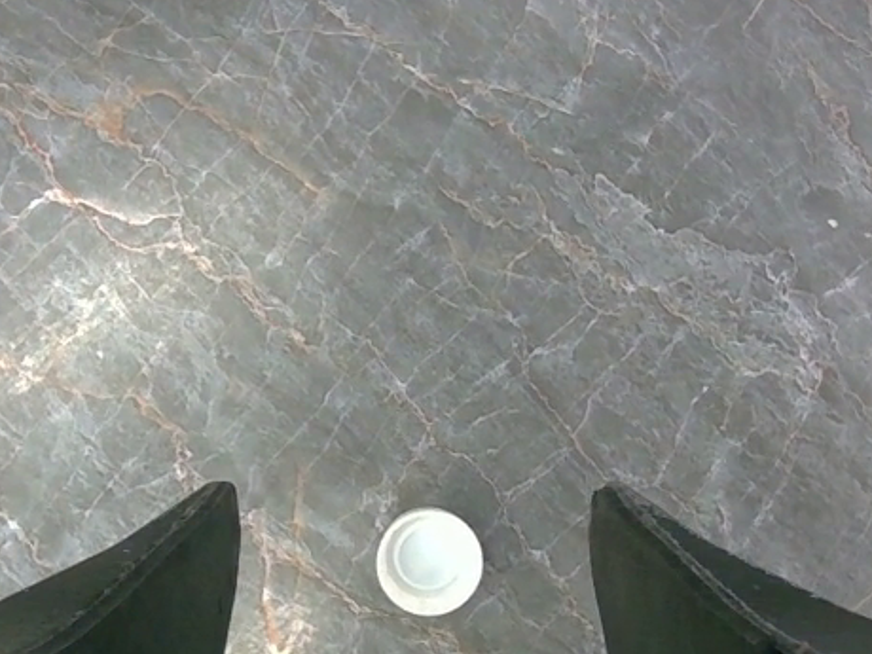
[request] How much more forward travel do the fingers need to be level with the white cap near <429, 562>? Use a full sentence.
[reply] Ignoring sideways offset, the white cap near <429, 562> is ahead of the fingertips along the tool axis by 4.1 cm.
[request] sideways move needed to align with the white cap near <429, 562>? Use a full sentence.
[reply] I need to move sideways to line up with the white cap near <429, 562>, and the move is 0.4 cm right.
